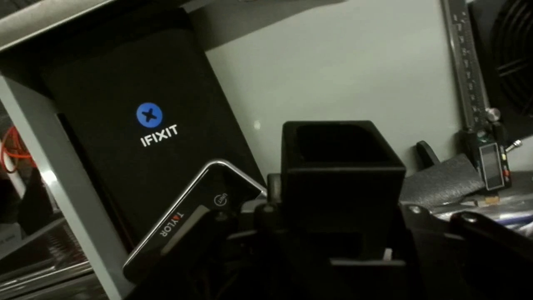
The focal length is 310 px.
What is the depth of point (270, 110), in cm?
28.5
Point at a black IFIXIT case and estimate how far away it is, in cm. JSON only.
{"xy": [125, 83], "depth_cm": 24.8}
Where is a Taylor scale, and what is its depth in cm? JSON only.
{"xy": [225, 183], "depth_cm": 25.9}
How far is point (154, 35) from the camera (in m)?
0.241
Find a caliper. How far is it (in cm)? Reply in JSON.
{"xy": [466, 71], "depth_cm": 26.4}
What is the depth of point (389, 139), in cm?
28.6
